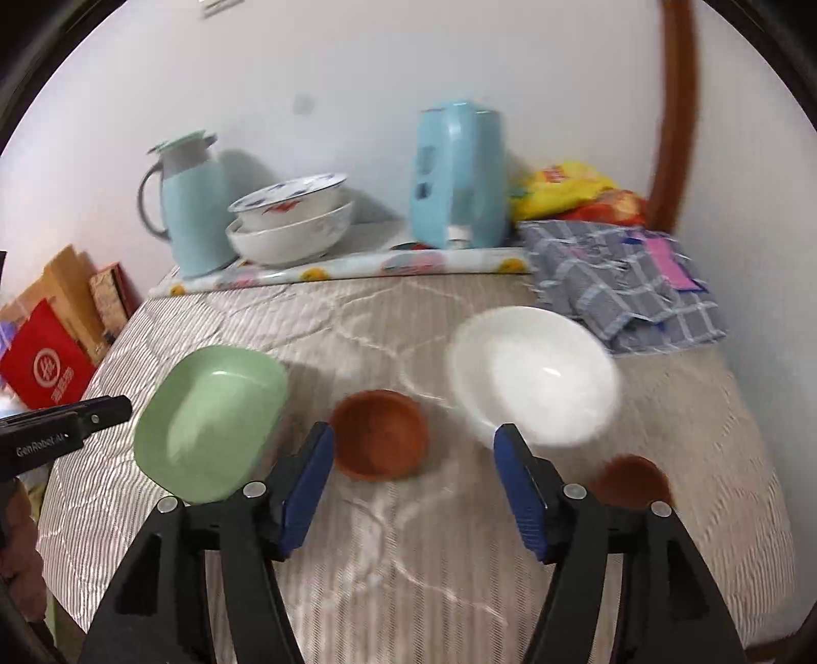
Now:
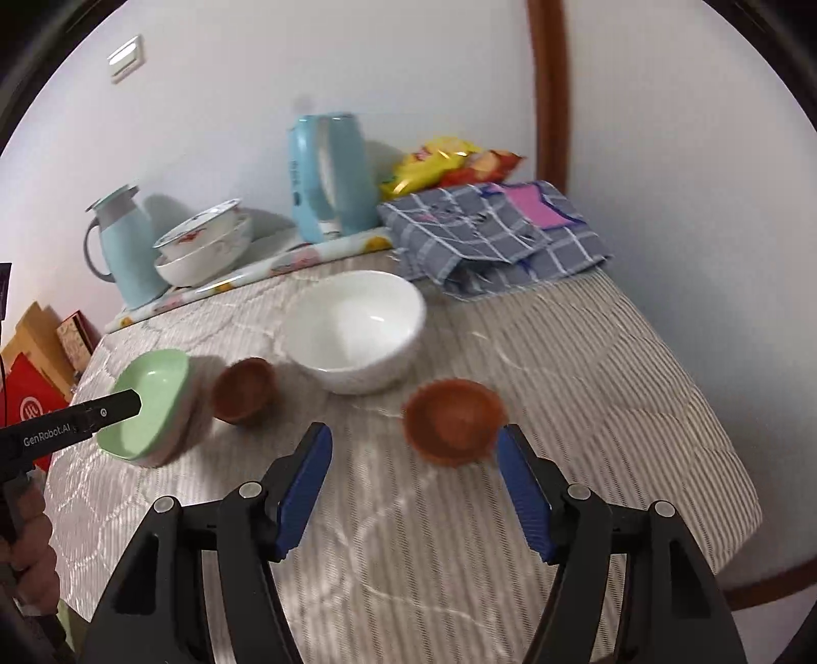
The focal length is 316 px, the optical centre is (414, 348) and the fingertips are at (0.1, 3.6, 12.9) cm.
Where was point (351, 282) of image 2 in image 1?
[522, 319]
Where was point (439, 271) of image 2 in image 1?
[608, 325]
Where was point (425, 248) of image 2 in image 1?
[589, 293]
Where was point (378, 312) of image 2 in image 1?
[553, 364]
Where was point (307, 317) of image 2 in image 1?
[475, 353]
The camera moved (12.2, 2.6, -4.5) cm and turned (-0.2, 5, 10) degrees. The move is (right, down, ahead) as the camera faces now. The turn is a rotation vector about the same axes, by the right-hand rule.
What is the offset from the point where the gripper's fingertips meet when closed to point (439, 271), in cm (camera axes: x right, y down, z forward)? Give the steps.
In image 1: (608, 325)
Lens distortion: too large to triangulate
Depth by eye ~ 30.7 cm
Right of the camera = (x - centre x) * depth / focal length = (439 - 414) * 30.7 / 316 = 2.4 cm
Down from the camera = (y - centre y) * depth / focal length = (271 - 348) * 30.7 / 316 = -7.5 cm
From the fingertips = (right, down, depth) - fingertips = (2.4, -7.5, 30.7) - (0.1, 3.6, 12.9) = (2.3, -11.1, 17.8) cm
Between the fingers? no
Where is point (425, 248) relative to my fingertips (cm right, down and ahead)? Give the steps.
In image 1: (589, 293)
Lens distortion: too large to triangulate
Depth by eye ~ 32.7 cm
Right of the camera ~ 1.1 cm
Down from the camera ~ -10.7 cm
From the fingertips = (right, down, depth) - fingertips = (1.1, -10.7, 32.7) - (0.1, 3.6, 12.9) = (1.0, -14.3, 19.8) cm
Between the fingers? no
